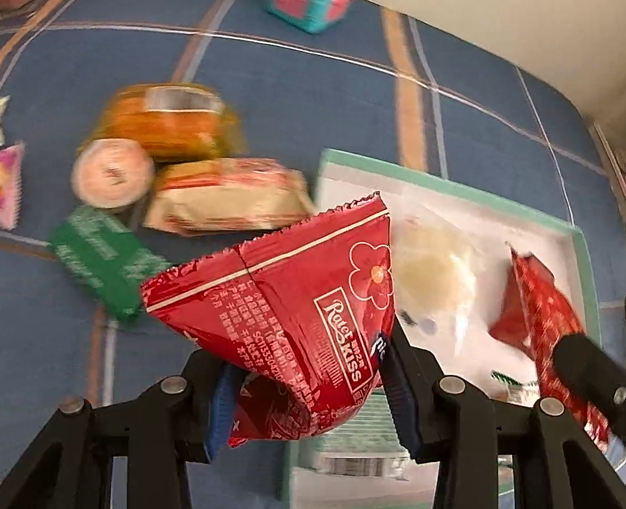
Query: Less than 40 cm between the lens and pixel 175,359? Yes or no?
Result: Yes
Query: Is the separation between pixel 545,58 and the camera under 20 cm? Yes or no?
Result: No
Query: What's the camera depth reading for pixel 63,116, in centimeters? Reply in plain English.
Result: Maybe 20.6 cm.
